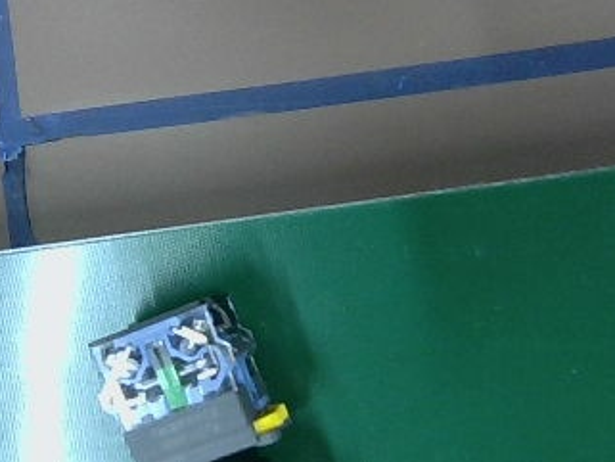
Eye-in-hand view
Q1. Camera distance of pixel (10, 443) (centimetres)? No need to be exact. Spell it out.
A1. Twenty-six centimetres

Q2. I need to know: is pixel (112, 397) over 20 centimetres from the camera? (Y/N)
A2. Y

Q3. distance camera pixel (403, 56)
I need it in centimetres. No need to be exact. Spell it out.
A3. Thirty-one centimetres

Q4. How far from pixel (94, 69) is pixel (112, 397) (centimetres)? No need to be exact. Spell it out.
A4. Thirteen centimetres

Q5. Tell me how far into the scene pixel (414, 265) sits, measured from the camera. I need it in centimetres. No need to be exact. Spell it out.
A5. Twenty-four centimetres

